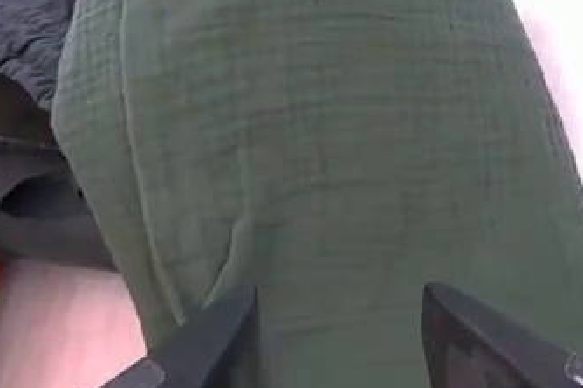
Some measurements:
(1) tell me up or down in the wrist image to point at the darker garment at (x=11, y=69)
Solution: up
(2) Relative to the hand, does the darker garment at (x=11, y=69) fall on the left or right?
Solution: left
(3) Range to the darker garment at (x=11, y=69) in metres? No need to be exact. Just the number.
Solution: 0.25
